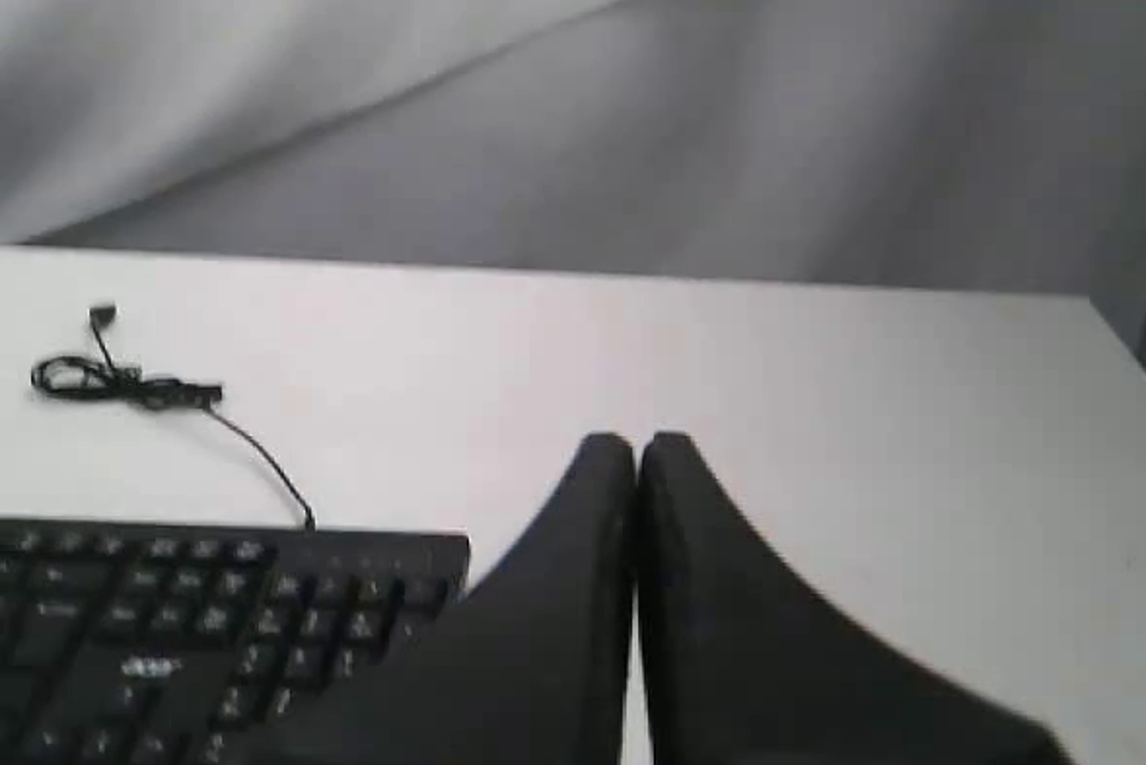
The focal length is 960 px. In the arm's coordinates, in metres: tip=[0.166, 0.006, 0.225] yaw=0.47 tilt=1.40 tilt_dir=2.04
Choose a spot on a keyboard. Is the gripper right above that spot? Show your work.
Keyboard: pixel (152, 643)
Spot straight below the gripper: below the picture
Gap right in the picture ≈ -0.182 m
Gap up in the picture ≈ 0.180 m
Picture right, in the arm's axes = (cos(yaw), sin(yaw)) = (cos(0.47), sin(0.47)) = (0.892, 0.453)
Picture up, in the arm's axes = (-sin(yaw), cos(yaw)) = (-0.453, 0.892)
Move = gap right × picture right + gap up × picture up = -0.182 × (0.892, 0.453) + 0.180 × (-0.453, 0.892) = (-0.244, 0.078) m
New position = tip + move = (0.166, 0.006) + (-0.244, 0.078) = (-0.078, 0.084) m
Length of the move = √((-0.244)² + 0.078²) = 0.256 m
Lined up (within 0.02 m)? 0.256 ≥ 0.02, so no
